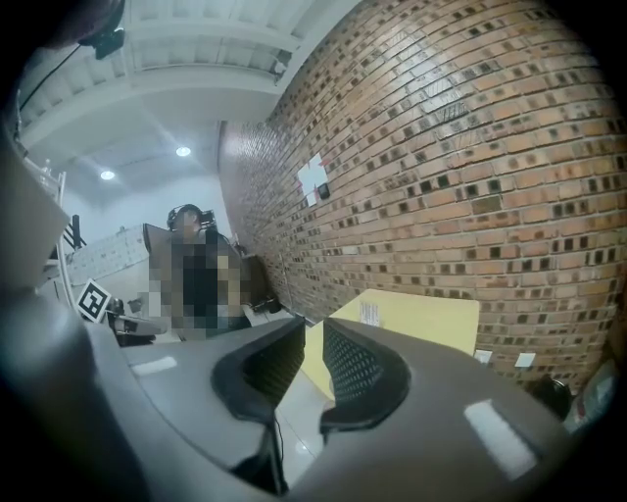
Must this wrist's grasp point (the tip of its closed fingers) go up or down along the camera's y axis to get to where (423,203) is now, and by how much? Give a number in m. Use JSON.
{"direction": "up", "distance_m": 0.235}

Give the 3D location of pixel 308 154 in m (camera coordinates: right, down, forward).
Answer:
(-0.047, -0.679, 0.991)

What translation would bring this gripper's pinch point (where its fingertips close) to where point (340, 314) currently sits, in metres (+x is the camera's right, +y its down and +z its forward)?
(0.138, 0.290, 0.595)

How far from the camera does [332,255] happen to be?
1.092 meters

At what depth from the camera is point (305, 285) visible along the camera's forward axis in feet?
5.218

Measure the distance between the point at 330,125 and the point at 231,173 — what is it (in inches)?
130.74

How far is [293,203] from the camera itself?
1321mm

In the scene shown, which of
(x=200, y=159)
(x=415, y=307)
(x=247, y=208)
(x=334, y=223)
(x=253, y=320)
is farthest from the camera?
(x=200, y=159)

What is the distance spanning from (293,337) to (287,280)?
6.340 ft

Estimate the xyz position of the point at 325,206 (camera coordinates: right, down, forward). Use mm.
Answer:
(79, -278, 1007)

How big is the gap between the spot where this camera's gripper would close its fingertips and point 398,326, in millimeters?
575

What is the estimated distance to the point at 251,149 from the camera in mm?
1808

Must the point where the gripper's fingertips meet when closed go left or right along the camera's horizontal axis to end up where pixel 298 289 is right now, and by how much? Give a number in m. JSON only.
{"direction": "left", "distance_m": 0.190}

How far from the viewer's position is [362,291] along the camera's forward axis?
37.19 inches

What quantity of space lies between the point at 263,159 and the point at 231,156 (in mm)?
2059

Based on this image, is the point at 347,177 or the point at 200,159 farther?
the point at 200,159

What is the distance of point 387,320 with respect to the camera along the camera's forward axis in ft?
1.814

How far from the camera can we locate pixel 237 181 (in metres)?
2.809

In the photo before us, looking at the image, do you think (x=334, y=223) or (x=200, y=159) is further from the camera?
(x=200, y=159)

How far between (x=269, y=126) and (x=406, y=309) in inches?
75.50

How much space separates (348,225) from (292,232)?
727 millimetres

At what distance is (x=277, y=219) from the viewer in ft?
5.483

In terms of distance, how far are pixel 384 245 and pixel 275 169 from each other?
1292 mm

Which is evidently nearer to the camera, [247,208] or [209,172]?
[247,208]

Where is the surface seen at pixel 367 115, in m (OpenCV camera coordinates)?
(0.267, -0.656, 0.573)

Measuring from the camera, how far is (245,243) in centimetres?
357.5

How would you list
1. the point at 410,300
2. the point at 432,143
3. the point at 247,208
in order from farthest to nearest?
the point at 247,208, the point at 410,300, the point at 432,143
